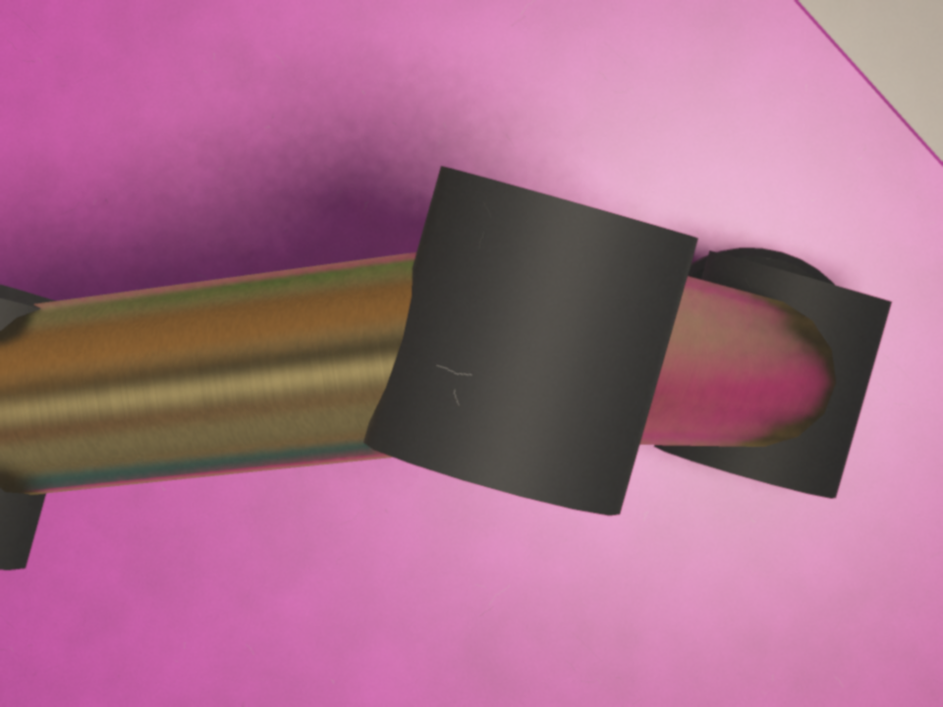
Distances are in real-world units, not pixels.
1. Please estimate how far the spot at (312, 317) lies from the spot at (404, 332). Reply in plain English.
A straight line from the spot at (312, 317) to the spot at (404, 332) would be 0.035 m long.
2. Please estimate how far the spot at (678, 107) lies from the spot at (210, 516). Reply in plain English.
A straight line from the spot at (678, 107) to the spot at (210, 516) would be 0.302 m long.
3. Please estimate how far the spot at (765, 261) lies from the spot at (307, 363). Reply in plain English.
A straight line from the spot at (765, 261) to the spot at (307, 363) would be 0.618 m long.
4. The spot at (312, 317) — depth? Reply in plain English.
The spot at (312, 317) sits 1.105 m from the camera.
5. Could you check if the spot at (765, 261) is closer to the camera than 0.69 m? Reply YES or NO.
NO
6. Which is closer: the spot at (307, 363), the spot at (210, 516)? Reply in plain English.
For the spot at (307, 363) versus the spot at (210, 516), closer to the camera is the spot at (307, 363).
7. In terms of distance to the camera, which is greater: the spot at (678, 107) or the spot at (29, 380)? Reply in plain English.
Of the spot at (678, 107) and the spot at (29, 380), the more remote from the camera is the spot at (678, 107).
